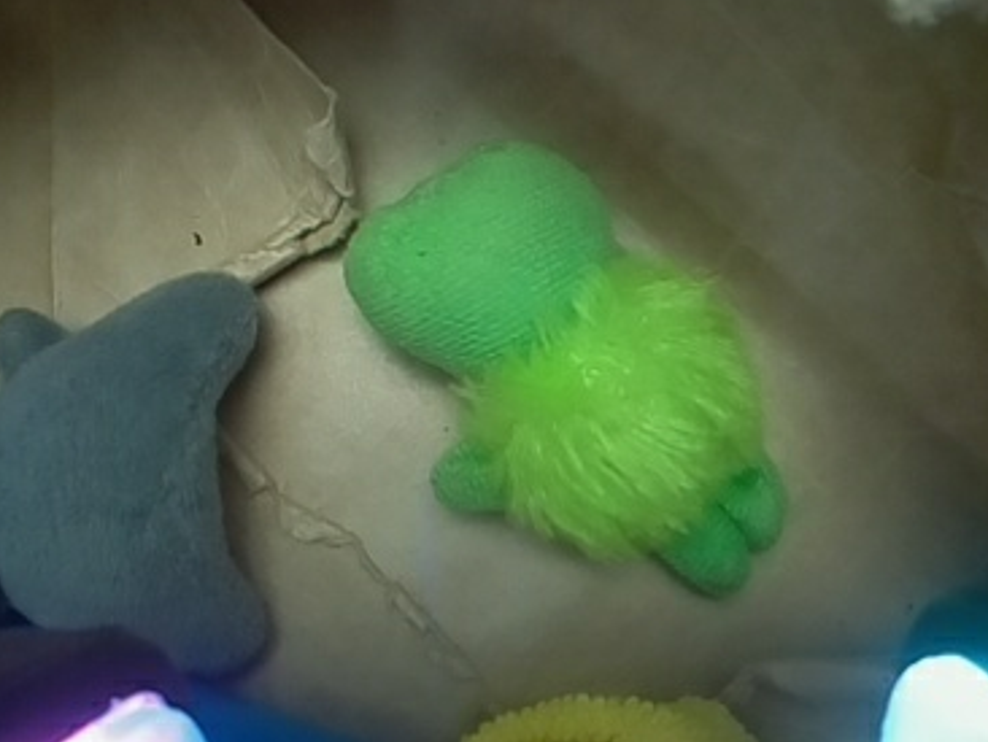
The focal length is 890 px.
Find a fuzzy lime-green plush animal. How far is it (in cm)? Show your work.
Location: (603, 368)
Endpoints: (476, 151), (648, 553)
Span in the image = √((648 - 476)² + (553 - 151)²) = 437 px
True span ≈ 6.1 cm
Depth = focal length × true span / span in the image = 890 × 6.1 / 437 = 12.4 cm
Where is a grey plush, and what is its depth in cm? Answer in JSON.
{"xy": [103, 532], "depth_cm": 11.2}
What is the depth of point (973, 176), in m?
0.099
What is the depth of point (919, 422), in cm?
14.4
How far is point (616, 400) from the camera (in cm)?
11.7
